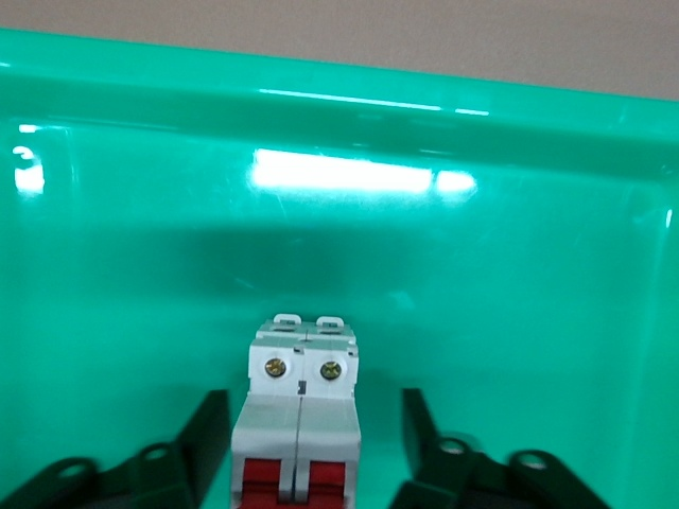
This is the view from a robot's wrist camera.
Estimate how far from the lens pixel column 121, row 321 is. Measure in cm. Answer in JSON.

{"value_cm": 17.0}

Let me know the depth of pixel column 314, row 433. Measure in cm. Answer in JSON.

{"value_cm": 11.7}

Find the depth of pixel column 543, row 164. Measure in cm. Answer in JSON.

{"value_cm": 16.8}

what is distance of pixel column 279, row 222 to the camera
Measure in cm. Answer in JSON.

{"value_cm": 16.9}

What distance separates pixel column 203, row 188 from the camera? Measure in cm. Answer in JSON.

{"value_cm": 16.6}

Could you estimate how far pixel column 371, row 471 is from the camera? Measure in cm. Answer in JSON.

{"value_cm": 18.2}

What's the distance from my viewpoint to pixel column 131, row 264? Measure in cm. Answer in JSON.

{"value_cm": 16.8}

